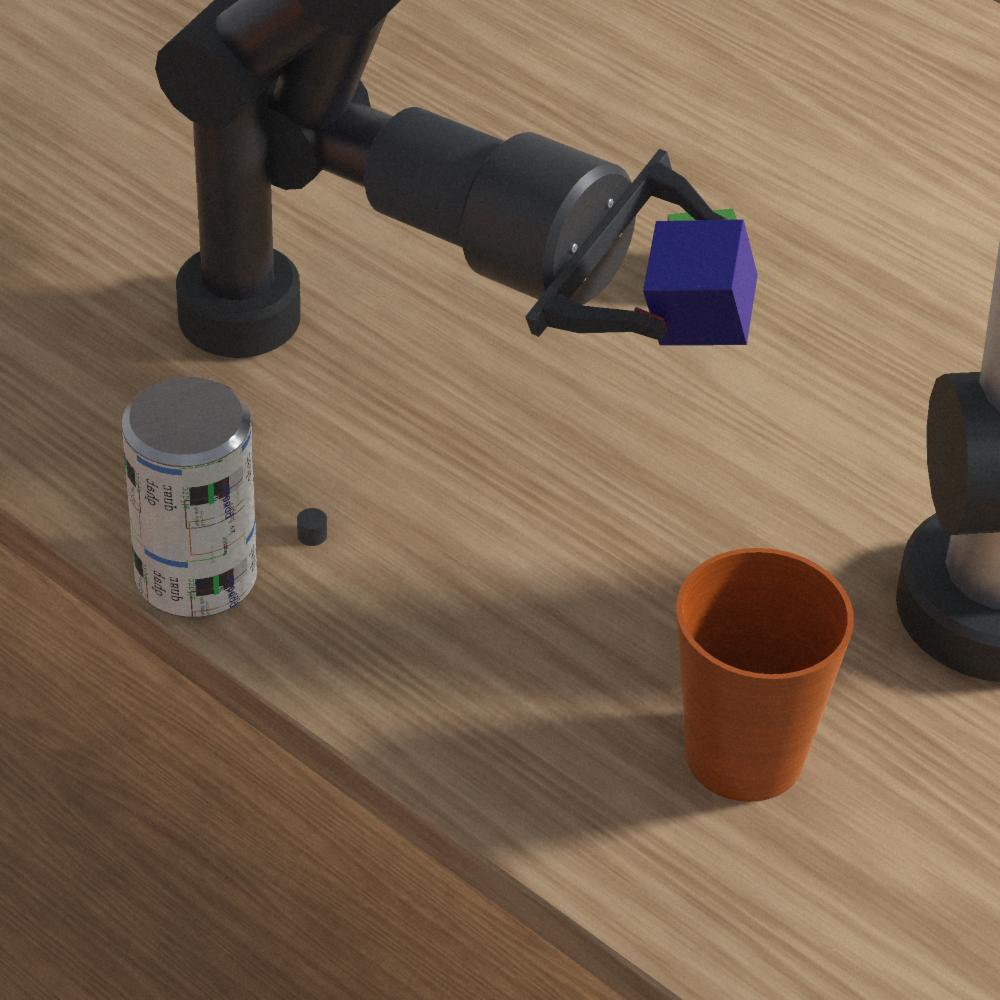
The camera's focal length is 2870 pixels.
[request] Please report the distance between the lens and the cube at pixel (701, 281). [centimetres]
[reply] 147 cm.
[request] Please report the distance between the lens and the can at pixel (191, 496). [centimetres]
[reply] 147 cm.
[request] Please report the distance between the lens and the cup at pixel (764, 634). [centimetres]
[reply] 147 cm.
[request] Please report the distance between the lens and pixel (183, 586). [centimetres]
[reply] 152 cm.
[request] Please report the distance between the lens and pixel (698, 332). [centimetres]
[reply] 150 cm.
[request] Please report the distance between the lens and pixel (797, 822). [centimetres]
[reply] 145 cm.
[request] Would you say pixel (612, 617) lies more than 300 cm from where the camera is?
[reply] No.
